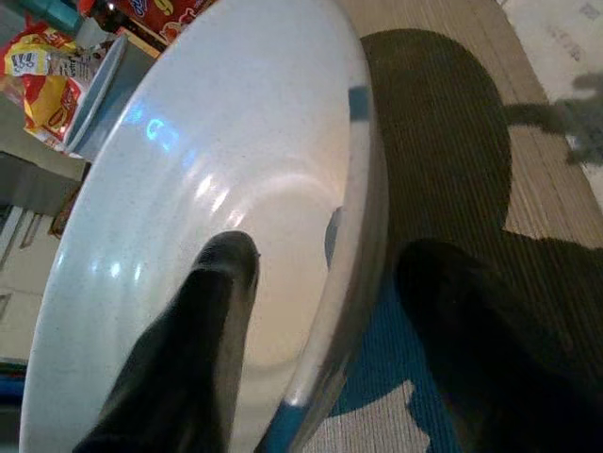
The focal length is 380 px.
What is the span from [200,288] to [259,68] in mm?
107

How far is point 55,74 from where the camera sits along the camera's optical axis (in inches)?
15.57

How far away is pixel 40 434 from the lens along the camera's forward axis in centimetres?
14.9

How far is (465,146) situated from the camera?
0.123m

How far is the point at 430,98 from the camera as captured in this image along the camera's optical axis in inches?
5.56

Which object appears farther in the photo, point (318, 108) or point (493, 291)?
point (318, 108)

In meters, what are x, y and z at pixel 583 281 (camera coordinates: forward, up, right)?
(0.087, -0.014, 0.064)

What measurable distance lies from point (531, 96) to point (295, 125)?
81 millimetres

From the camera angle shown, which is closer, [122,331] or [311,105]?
[311,105]

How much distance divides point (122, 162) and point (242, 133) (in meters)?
0.062

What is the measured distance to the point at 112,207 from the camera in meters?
0.186

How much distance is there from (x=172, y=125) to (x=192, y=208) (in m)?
0.040

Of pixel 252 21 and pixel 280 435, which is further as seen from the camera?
pixel 252 21

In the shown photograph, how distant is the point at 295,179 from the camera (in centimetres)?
16.1

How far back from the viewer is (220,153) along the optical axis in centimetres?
17.9

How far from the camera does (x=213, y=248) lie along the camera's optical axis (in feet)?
0.299

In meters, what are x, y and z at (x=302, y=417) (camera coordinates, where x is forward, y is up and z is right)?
(0.060, -0.031, 0.000)

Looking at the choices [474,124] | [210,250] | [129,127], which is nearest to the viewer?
[210,250]

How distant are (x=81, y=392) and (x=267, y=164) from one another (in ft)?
0.422

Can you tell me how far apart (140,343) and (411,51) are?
15.0 centimetres

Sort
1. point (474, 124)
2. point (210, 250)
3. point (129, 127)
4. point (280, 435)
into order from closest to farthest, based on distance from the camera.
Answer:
point (280, 435), point (210, 250), point (474, 124), point (129, 127)

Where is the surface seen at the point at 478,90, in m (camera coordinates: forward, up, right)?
(0.129, 0.044, 0.060)

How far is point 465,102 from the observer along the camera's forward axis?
130 mm
